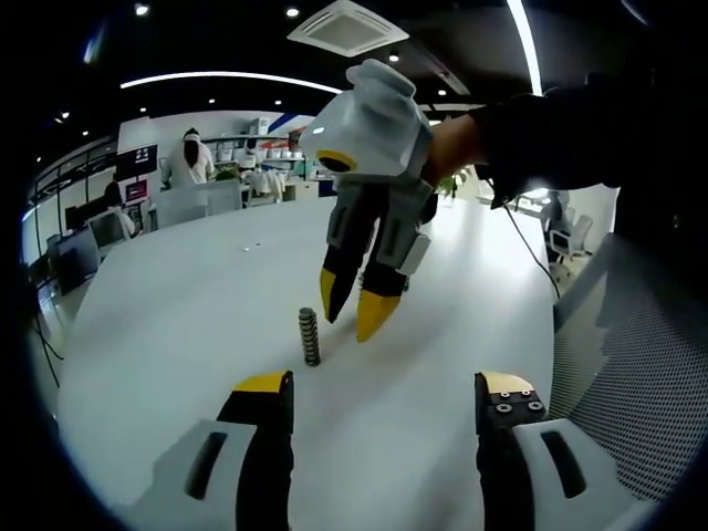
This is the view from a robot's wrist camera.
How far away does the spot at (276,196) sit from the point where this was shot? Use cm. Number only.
242.8
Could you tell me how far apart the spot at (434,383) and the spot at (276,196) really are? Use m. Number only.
2.701
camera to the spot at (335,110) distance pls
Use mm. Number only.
114
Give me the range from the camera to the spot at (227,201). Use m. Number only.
0.953
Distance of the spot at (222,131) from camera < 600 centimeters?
Yep.
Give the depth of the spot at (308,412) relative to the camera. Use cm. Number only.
15.8
